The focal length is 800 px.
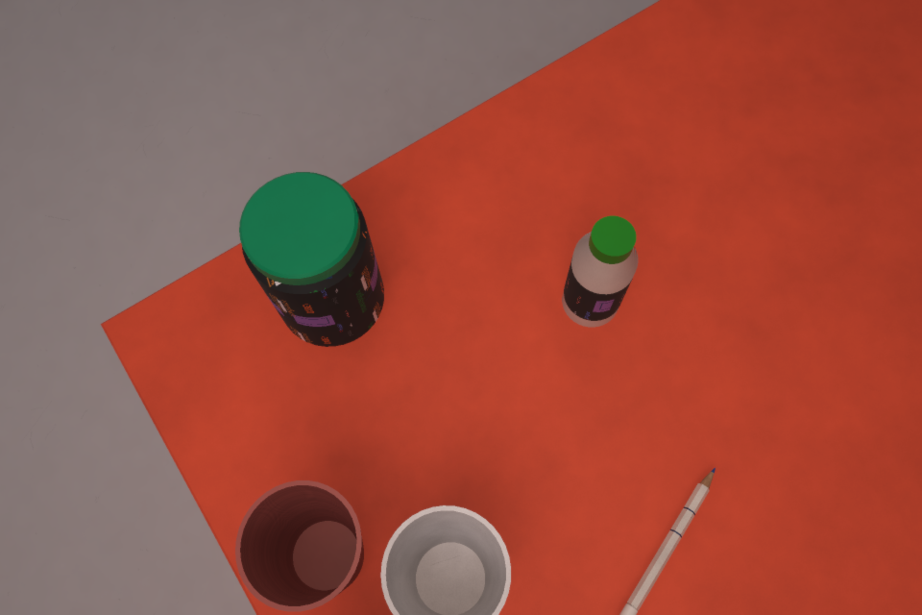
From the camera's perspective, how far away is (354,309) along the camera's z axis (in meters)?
0.585

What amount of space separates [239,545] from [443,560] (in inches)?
6.04

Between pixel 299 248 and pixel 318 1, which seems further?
pixel 318 1

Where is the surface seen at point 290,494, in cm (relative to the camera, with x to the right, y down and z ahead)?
(-10.9, 11.9, 51.4)

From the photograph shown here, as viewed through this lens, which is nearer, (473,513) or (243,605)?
(473,513)

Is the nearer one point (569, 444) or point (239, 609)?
point (569, 444)

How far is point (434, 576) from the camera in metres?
0.571

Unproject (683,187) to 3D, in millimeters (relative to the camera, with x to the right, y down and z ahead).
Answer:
(189, -101, 683)

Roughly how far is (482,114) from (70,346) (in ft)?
2.940

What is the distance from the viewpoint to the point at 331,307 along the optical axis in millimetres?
559

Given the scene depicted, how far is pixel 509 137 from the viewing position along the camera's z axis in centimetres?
70.4

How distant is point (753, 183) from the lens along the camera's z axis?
683mm

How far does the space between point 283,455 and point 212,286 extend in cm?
15.4

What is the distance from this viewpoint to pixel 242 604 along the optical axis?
3.759 ft

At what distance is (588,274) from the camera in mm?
561

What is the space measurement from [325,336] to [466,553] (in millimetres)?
190

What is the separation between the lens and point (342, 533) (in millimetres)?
583
